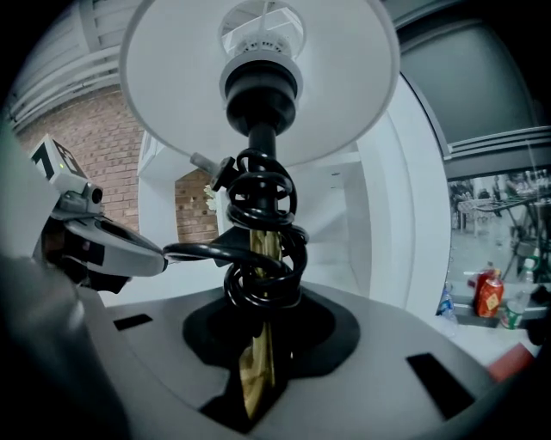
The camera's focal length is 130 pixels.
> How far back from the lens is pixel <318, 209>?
19.7 inches
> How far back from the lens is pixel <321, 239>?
19.7 inches
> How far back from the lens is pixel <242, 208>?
2.9 inches
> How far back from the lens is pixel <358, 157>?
6.1 inches
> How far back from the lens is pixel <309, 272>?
13.4 inches
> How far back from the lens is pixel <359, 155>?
6.1 inches
